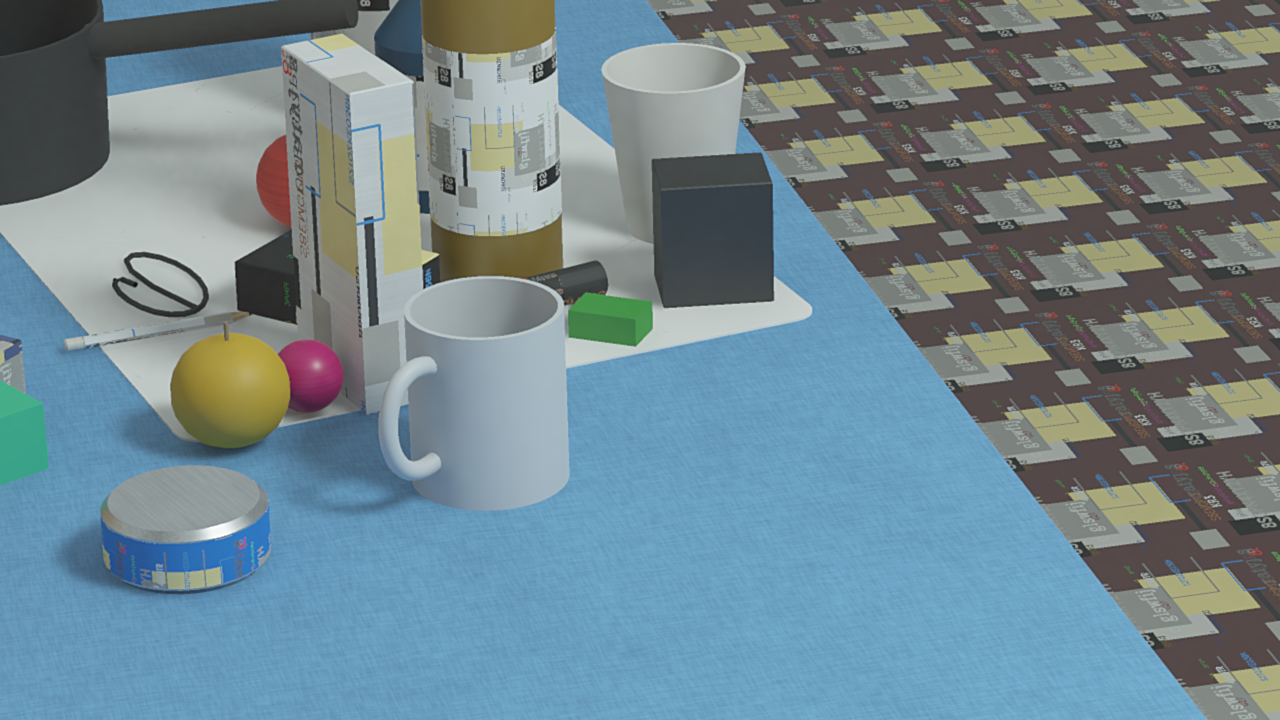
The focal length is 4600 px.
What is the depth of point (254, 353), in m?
2.436
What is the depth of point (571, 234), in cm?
272.1
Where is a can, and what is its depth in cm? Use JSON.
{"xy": [185, 529], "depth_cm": 229.2}
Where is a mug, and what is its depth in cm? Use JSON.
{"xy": [481, 394], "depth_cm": 235.7}
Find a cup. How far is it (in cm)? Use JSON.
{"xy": [668, 114], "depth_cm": 265.6}
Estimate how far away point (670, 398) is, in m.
2.507
